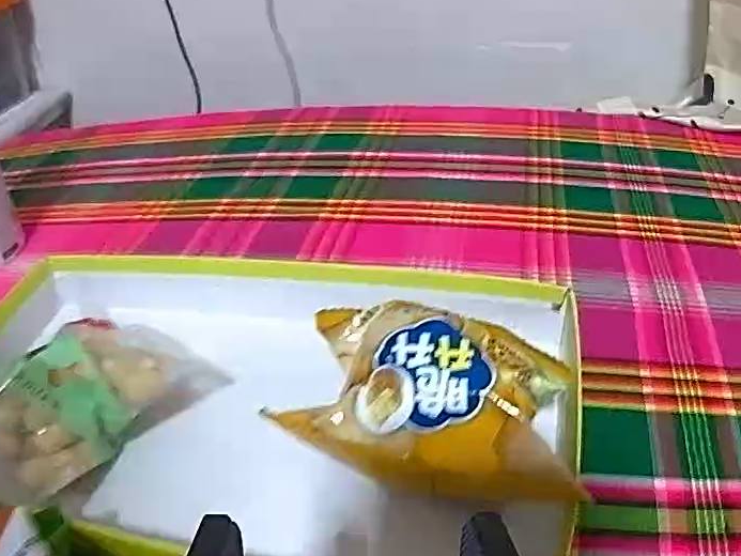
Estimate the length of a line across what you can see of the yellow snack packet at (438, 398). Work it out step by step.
Physical size ~ 5.7 cm
Edges: (416, 488), (459, 315)
Size in the image = sqrt((459 - 416)**2 + (488 - 315)**2) = 178 px
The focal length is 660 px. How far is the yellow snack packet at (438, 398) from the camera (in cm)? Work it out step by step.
Depth = focal length * physical size / size in the image = 660 * 5.7 / 178 = 21.1 cm
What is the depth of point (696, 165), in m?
0.431
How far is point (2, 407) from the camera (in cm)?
23.5
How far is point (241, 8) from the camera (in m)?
0.692
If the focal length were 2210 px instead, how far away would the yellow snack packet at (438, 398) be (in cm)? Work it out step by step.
Depth = focal length * physical size / size in the image = 2210 * 5.7 / 178 = 70.8 cm
